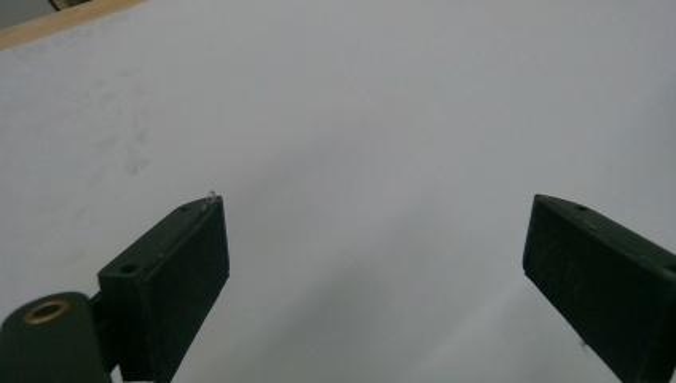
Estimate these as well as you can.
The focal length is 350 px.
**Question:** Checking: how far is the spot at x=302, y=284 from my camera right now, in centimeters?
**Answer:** Approximately 14.9 cm.

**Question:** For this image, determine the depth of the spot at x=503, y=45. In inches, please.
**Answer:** About 9.2 in from the camera.

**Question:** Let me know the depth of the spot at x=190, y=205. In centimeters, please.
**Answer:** Looks like 8.9 cm.

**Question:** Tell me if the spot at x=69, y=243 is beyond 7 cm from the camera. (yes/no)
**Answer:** Yes.

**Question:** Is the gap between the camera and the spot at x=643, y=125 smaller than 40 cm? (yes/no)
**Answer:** Yes.

